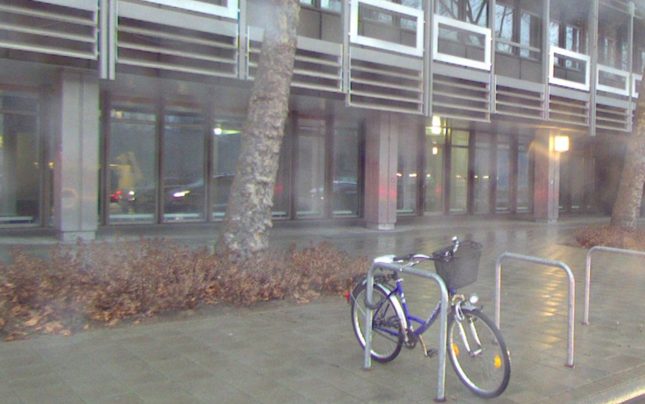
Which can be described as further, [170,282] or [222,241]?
[222,241]

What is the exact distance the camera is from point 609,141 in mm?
26866

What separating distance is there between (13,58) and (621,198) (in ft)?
42.3

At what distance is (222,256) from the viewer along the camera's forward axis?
25.5 ft

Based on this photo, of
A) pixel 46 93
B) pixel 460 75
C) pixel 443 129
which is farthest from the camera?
pixel 443 129

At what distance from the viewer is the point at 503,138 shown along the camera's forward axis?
84.3 ft

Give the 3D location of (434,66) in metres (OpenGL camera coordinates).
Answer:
(2.84, 3.29, -15.87)

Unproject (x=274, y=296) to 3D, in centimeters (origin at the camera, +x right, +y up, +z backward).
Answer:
(-53, -105, -765)

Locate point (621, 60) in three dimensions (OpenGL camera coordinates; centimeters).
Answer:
(1135, 521, -2283)

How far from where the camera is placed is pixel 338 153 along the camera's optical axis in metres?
23.6

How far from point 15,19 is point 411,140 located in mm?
12373

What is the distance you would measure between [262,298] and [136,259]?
1457 millimetres

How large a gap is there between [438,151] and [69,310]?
1925 cm

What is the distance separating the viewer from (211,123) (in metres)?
17.1

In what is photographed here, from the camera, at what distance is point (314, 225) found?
17.2 metres

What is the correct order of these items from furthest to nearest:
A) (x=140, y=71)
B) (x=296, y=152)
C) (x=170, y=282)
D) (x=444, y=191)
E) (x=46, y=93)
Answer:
(x=444, y=191), (x=296, y=152), (x=46, y=93), (x=140, y=71), (x=170, y=282)

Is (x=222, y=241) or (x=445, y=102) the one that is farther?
(x=445, y=102)

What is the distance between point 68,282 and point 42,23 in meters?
7.11

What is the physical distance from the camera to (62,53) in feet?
36.8

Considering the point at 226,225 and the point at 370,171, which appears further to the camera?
the point at 370,171

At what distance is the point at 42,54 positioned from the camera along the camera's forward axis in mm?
12121

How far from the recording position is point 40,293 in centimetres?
688

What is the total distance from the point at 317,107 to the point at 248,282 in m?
11.4
